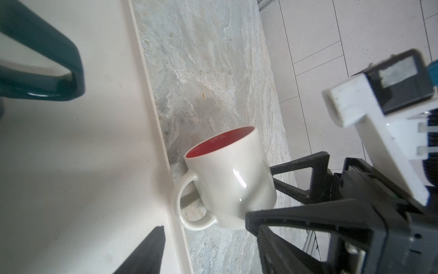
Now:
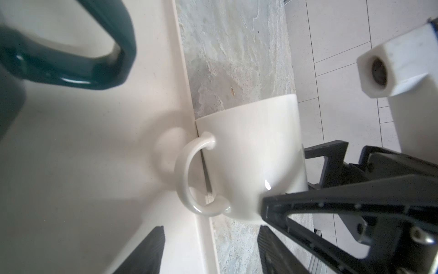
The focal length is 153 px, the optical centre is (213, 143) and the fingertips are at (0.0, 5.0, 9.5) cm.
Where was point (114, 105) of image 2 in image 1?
[82, 113]
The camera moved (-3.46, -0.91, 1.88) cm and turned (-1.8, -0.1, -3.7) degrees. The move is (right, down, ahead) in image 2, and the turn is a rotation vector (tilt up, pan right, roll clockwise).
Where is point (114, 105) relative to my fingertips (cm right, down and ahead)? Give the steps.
Match in image 1: (82, 113)
Lens distortion: small
With the camera's turn undone = (82, 113) rotated by (1.8, 0.1, 3.7) degrees = (84, 100)
Disparity in x = 84 − 114 = -30 px
Pixels from centre = 84 − 213 = -129 px
Depth = (focal length × move right − pixels from centre × move ahead) / disparity = (153 × (-3.46) − (-129) × 1.88) / (-30) = (-529.38 − (-242.52)) / (-30) = -286.86 / (-30) = 9.6 cm
Right of the camera ≈ -6.1 cm
Down from the camera ≈ -2.2 cm
Offset = (right, down, depth) − fingertips = (-6.1, -2.2, 9.6) − (0.0, 5.0, 9.5) = (-6.1, -7.2, 0.1) cm
Between the fingers? no
